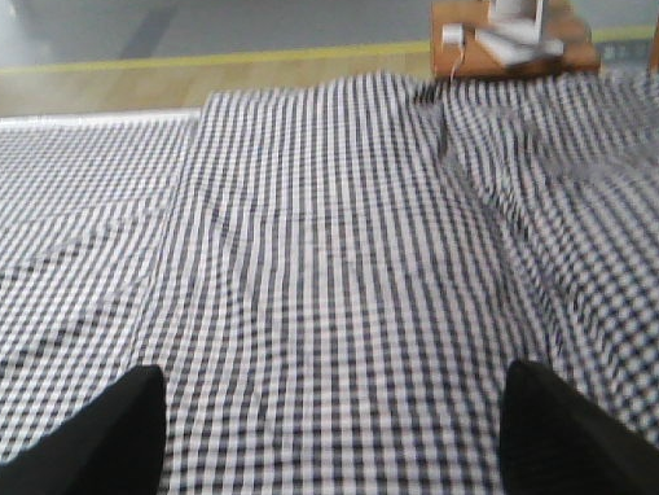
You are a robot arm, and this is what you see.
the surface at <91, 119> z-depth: 157 cm.
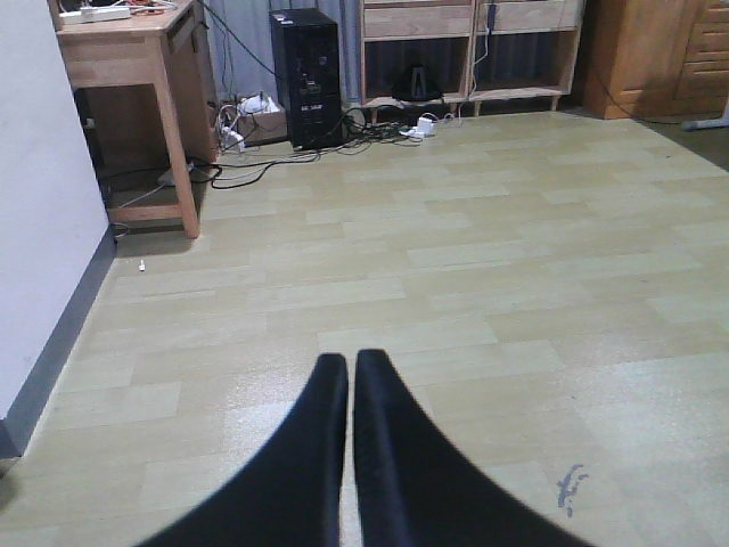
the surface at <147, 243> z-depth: 206 cm.
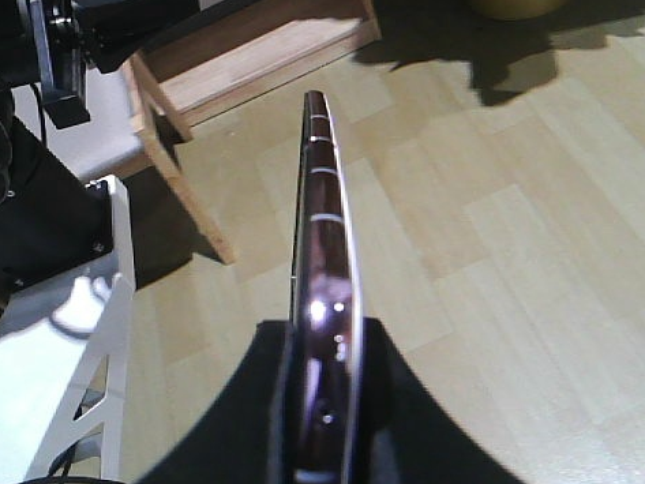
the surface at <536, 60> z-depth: 159 cm.
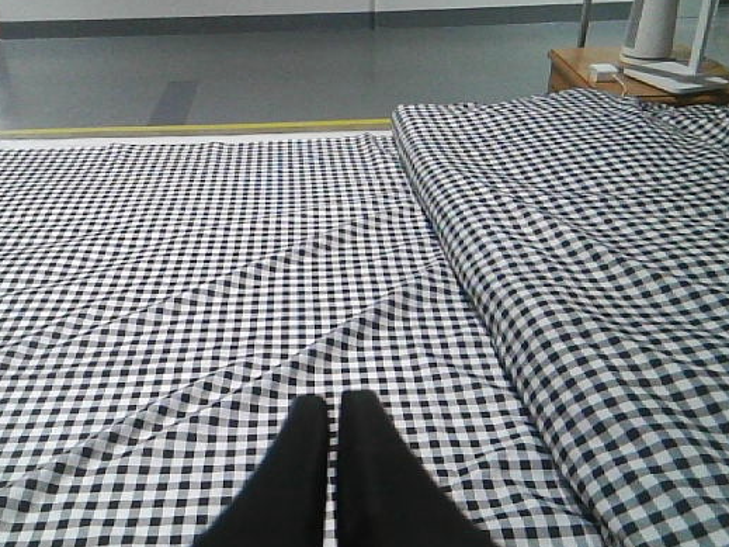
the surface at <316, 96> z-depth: 349 cm.
